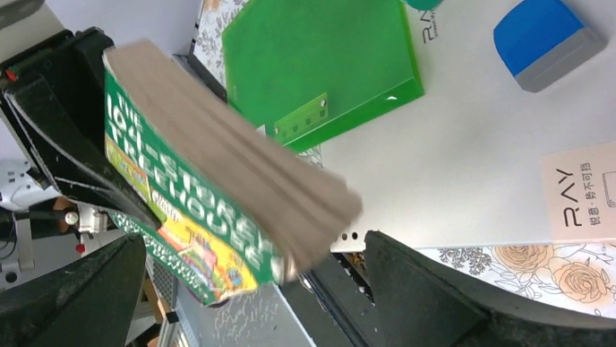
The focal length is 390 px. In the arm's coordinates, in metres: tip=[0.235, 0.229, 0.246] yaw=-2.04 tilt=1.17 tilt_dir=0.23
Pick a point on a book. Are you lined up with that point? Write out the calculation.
Book: pixel (253, 211)
Where the gripper would land if lowered straight down: (521, 198)
Gap right in the picture ≈ 0.008 m (measured parallel to the ground, though from here the point appears left of the landing spot)
Gap up in the picture ≈ 0.012 m (measured parallel to the ground, though from here the point appears below the landing spot)
Picture right, in the arm's axes = (cos(yaw), sin(yaw)) = (cos(-2.04), sin(-2.04)) = (-0.452, -0.892)
Picture up, in the arm's axes = (-sin(yaw), cos(yaw)) = (0.892, -0.452)
Move = gap right × picture right + gap up × picture up = 0.008 × (-0.452, -0.892) + 0.012 × (0.892, -0.452) = (0.007, -0.013) m
New position = tip + move = (0.235, 0.229) + (0.007, -0.013) = (0.242, 0.216) m
Distance to move = √(0.007² + (-0.013)²) = 0.015 m
Lined up (within 0.02 m)? 0.015 < 0.02, so yes
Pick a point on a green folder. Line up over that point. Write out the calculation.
Green folder: pixel (322, 70)
Where the gripper would land if lowered straight down: (521, 198)
Gap right in the picture ≈ -0.205 m
Gap up in the picture ≈ 0.124 m
Picture right, in the arm's axes = (cos(yaw), sin(yaw)) = (cos(-2.04), sin(-2.04)) = (-0.452, -0.892)
Picture up, in the arm's axes = (-sin(yaw), cos(yaw)) = (0.892, -0.452)
Move = gap right × picture right + gap up × picture up = -0.205 × (-0.452, -0.892) + 0.124 × (0.892, -0.452) = (0.203, 0.127) m
New position = tip + move = (0.235, 0.229) + (0.203, 0.127) = (0.438, 0.356) m
Distance to move = √(0.203² + 0.127²) = 0.239 m
Already lined up (within 0.02 m)? 0.239 ≥ 0.02, so no
